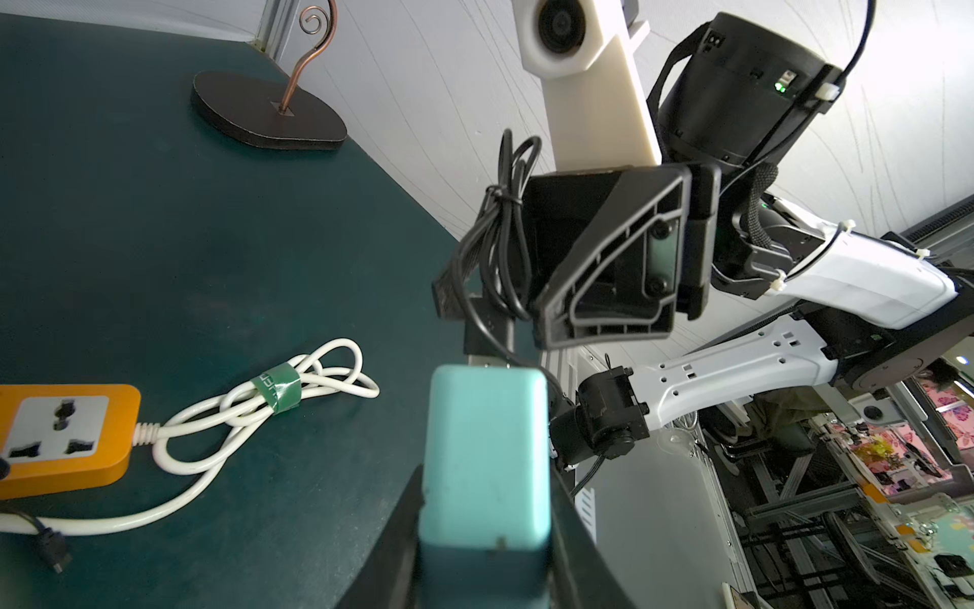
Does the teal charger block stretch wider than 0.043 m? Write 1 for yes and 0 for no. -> 0
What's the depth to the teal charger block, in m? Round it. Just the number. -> 0.07
